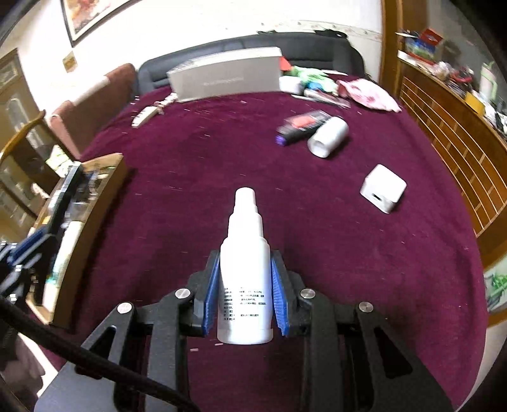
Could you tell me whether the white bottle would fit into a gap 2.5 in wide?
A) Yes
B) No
A)
